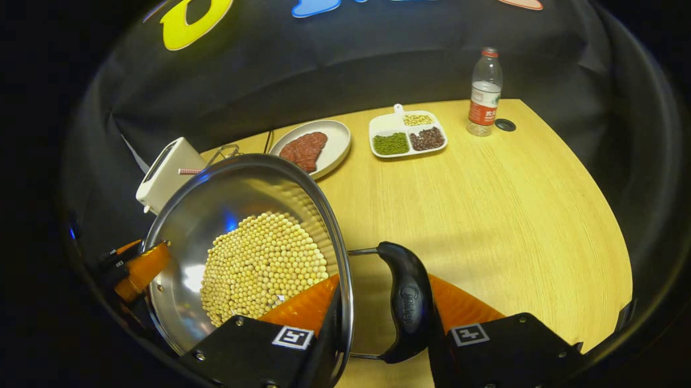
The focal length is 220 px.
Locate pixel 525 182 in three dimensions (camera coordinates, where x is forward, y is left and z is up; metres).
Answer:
(0.278, -0.318, 0.021)

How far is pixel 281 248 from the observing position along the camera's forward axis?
19.2 cm

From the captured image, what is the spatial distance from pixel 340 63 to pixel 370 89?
112 millimetres

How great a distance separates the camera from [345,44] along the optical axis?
375 millimetres

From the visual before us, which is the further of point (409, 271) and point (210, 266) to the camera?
point (210, 266)

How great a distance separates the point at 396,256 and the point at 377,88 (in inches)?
19.94

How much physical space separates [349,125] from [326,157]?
0.137 meters

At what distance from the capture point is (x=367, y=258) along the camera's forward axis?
0.288 m

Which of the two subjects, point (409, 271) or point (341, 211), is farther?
point (341, 211)

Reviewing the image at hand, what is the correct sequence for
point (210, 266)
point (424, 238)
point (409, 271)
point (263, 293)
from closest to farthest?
point (409, 271) < point (263, 293) < point (210, 266) < point (424, 238)

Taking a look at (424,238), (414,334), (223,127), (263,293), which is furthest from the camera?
(223,127)

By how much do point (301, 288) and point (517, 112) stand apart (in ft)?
2.111

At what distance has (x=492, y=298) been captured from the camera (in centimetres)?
19.9

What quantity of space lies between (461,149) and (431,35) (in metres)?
0.318

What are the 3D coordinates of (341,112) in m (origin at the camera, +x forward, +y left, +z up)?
(0.554, 0.018, 0.258)

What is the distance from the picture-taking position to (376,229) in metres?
0.328

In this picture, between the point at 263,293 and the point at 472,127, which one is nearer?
the point at 263,293

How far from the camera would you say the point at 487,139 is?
36.8 cm

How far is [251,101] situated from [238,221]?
0.460 m

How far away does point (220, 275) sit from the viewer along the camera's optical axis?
19.1 cm

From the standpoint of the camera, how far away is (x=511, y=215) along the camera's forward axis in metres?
0.256

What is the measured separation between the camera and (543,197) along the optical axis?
247 millimetres

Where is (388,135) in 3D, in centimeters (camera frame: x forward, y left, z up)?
(43.6, -9.1, 14.3)
